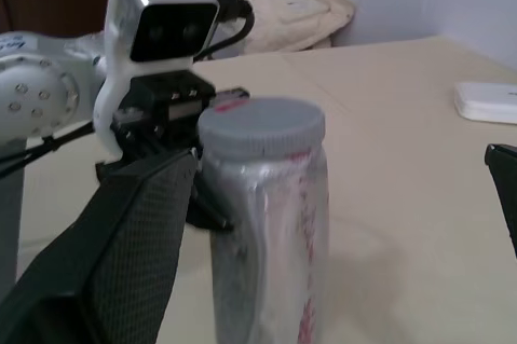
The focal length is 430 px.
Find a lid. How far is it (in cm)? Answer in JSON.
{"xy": [298, 123], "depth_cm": 17.2}
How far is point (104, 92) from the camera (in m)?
0.237
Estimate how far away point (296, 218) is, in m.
0.169
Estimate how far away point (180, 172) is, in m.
0.094
